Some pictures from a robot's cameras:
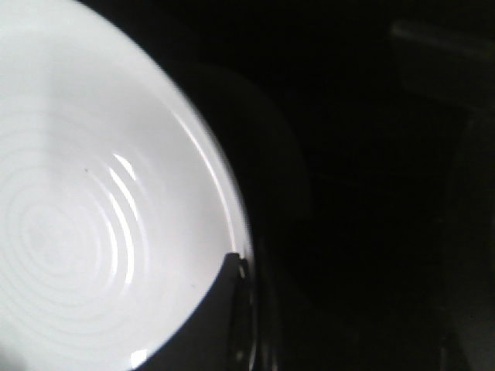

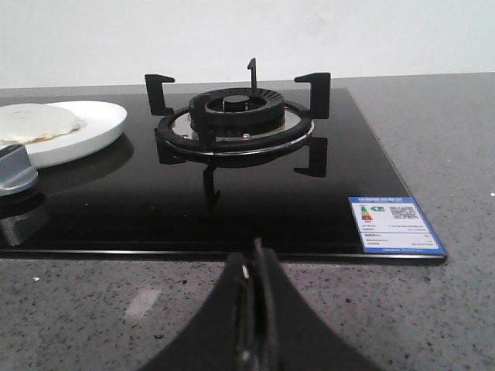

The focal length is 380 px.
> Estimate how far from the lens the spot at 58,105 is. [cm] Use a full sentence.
From the viewpoint of this photo, the spot at 58,105 is 49.9 cm away.
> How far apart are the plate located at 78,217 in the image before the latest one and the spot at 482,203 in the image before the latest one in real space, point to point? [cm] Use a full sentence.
The vector from the plate located at 78,217 in the image before the latest one to the spot at 482,203 in the image before the latest one has a length of 12.5 cm.
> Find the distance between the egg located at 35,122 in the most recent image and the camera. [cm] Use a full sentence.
The camera sees the egg located at 35,122 in the most recent image at a depth of 44.0 cm.
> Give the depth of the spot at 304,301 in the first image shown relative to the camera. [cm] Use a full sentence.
In camera coordinates, the spot at 304,301 in the first image shown has a depth of 7.9 cm.
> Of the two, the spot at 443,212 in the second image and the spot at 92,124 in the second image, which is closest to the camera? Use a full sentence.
For the spot at 443,212 in the second image versus the spot at 92,124 in the second image, closer to the camera is the spot at 443,212 in the second image.
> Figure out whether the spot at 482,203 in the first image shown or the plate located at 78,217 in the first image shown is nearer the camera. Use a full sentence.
Between the plate located at 78,217 in the first image shown and the spot at 482,203 in the first image shown, the one closer to the camera is the spot at 482,203 in the first image shown.
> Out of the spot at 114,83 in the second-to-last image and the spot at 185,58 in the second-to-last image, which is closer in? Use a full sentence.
For the spot at 114,83 in the second-to-last image versus the spot at 185,58 in the second-to-last image, closer to the camera is the spot at 114,83 in the second-to-last image.
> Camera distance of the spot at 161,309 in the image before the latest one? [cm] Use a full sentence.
Along the camera's viewing axis, the spot at 161,309 in the image before the latest one is 12.8 cm out.
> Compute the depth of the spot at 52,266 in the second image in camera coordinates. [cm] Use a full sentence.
The depth of the spot at 52,266 in the second image is 24.3 cm.
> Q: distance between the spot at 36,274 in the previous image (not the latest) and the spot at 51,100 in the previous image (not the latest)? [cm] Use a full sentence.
A straight line from the spot at 36,274 in the previous image (not the latest) to the spot at 51,100 in the previous image (not the latest) would be 6.5 cm long.
